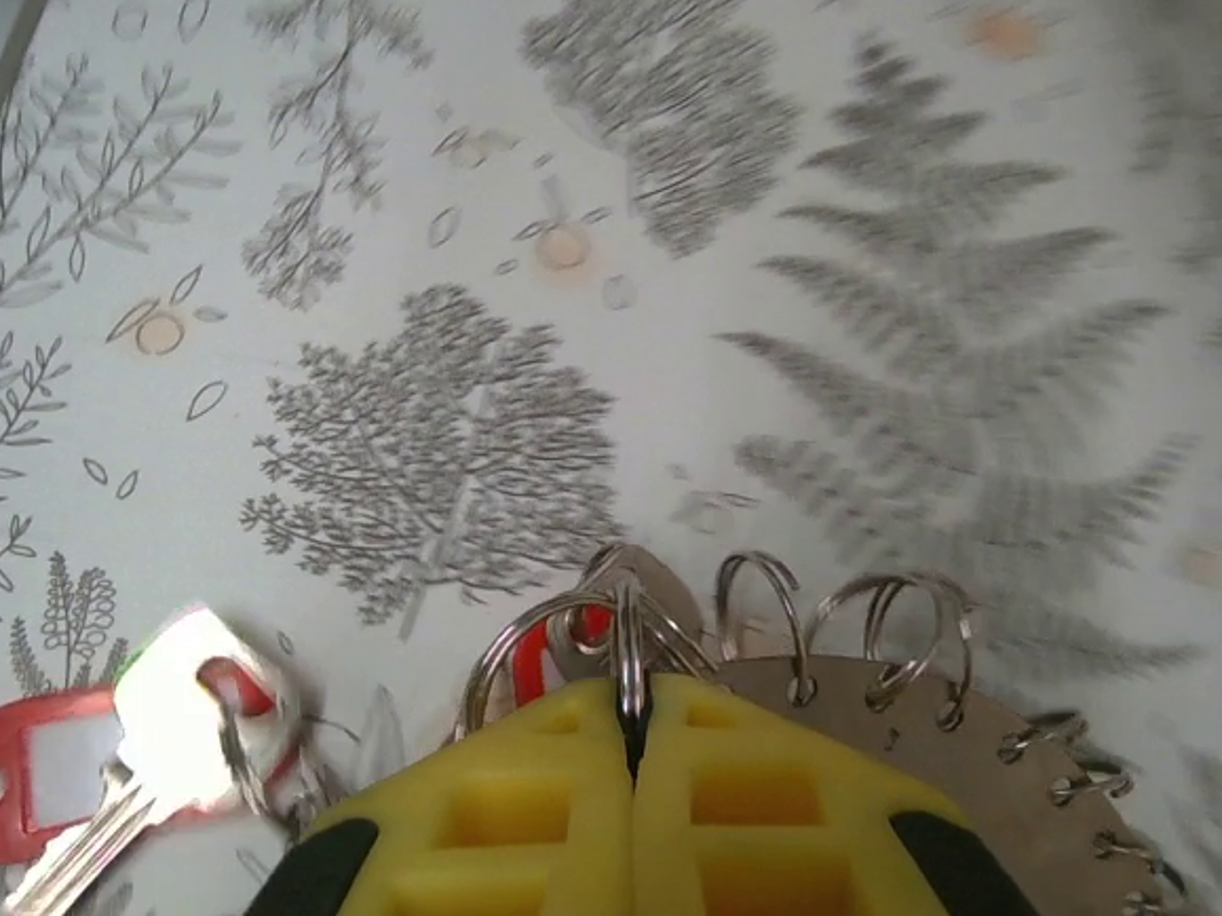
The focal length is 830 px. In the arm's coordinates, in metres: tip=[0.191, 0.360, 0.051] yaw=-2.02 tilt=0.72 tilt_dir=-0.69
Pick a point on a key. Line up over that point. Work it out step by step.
Key: at (108, 828)
Where the gripper would land: (571, 692)
Offset right in the picture: about -0.068 m
Offset up in the picture: about -0.017 m
Picture right, in the arm's axes = (cos(yaw), sin(yaw)) = (cos(-2.02), sin(-2.02)) = (-0.434, -0.901)
Picture up, in the arm's axes = (-sin(yaw), cos(yaw)) = (0.901, -0.434)
Move = offset right * picture right + offset up * picture up = -0.068 * (-0.434, -0.901) + (-0.017) * (0.901, -0.434) = (0.014, 0.069) m
Goal = tip + move = (0.191, 0.360) + (0.014, 0.069) = (0.205, 0.429) m
Distance to move = sqrt(0.014^2 + 0.069^2) = 0.070 m
Lined up before the move (within 0.02 m)? 0.070 >= 0.02, so no
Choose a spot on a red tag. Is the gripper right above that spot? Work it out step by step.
Red tag: at (13, 790)
Where the gripper would land: (571, 692)
Offset right in the picture: about -0.081 m
Offset up in the picture: about -0.011 m
Picture right, in the arm's axes = (cos(yaw), sin(yaw)) = (cos(-2.02), sin(-2.02)) = (-0.434, -0.901)
Picture up, in the arm's axes = (-sin(yaw), cos(yaw)) = (0.901, -0.434)
Move = offset right * picture right + offset up * picture up = -0.081 * (-0.434, -0.901) + (-0.011) * (0.901, -0.434) = (0.025, 0.078) m
Goal = tip + move = (0.191, 0.360) + (0.025, 0.078) = (0.216, 0.438) m
Distance to move = sqrt(0.025^2 + 0.078^2) = 0.082 m
Lined up (within 0.02 m)? 0.082 >= 0.02, so no
